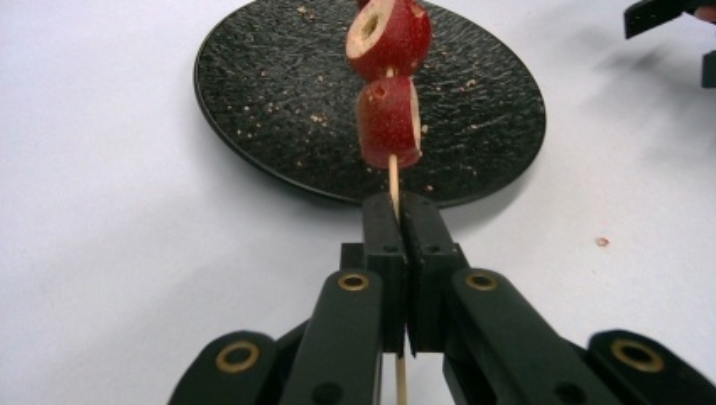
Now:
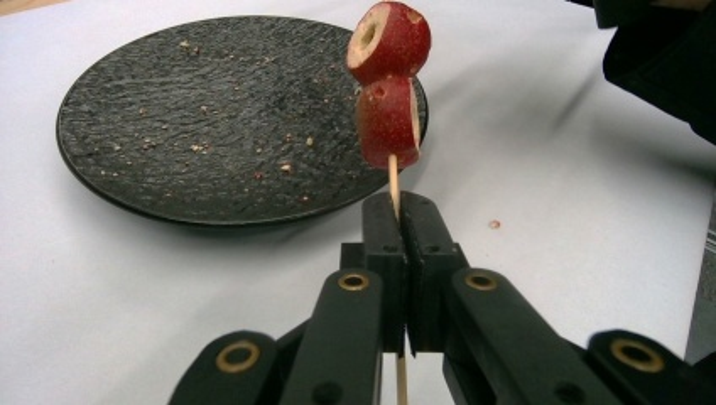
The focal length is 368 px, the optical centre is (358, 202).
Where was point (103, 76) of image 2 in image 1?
[230, 34]
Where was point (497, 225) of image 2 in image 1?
[605, 243]
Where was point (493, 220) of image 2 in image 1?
[601, 237]
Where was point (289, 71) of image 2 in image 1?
hidden
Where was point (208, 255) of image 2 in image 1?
[326, 227]
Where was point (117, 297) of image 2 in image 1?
[245, 254]
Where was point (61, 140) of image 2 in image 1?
[200, 94]
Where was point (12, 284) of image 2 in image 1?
[153, 225]
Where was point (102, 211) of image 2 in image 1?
[226, 168]
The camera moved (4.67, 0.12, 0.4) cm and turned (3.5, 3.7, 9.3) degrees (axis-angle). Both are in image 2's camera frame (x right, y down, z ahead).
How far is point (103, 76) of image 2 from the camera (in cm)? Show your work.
Same point in image 1: (230, 34)
Lens distortion: small
Without the rotation = (230, 34) rotated by (-3.5, -3.7, -9.3) degrees = (182, 81)
Disparity in x = 182 - 103 = 79 px
Pixels from centre = 182 - 358 = -176 px
Depth = (focal length · move right - pixels from centre · move ahead) / disparity = (368 · 4.67 - (-176) · 0.4) / 79 = (1718.56 - (-70.4)) / 79 = 1788.96 / 79 = 22.6 cm
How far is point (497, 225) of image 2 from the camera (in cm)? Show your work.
Same point in image 1: (605, 243)
Lens distortion: small
Without the rotation = (605, 243) rotated by (-3.5, -3.7, -9.3) degrees = (578, 226)
Disparity in x = 578 - 497 = 81 px
Pixels from centre = 578 - 358 = 220 px
Depth = (focal length · move right - pixels from centre · move ahead) / disparity = (368 · 4.67 - 220 · 0.4) / 81 = (1718.56 - 88) / 81 = 1630.56 / 81 = 20.1 cm
